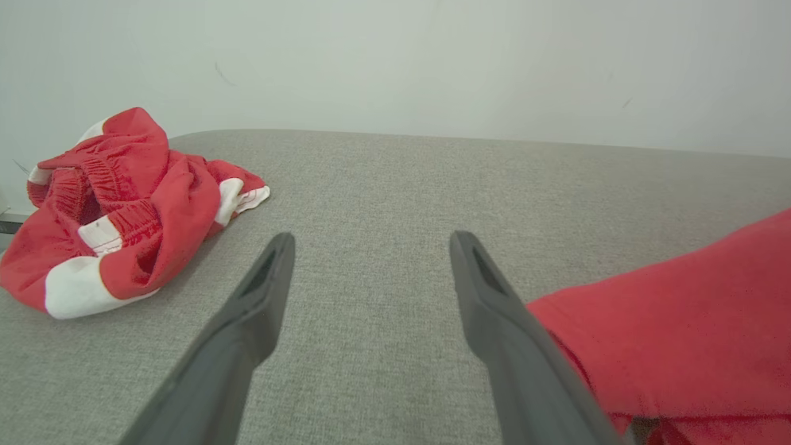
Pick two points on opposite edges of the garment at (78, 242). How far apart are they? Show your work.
True size ≈ 14.6 cm
Opposite edges: (15, 297), (183, 154)
Size in pixels = √((183 − 15)² + (297 − 154)²) = 221 px
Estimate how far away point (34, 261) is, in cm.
22.9
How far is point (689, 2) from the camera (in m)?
0.45
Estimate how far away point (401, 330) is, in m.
0.20
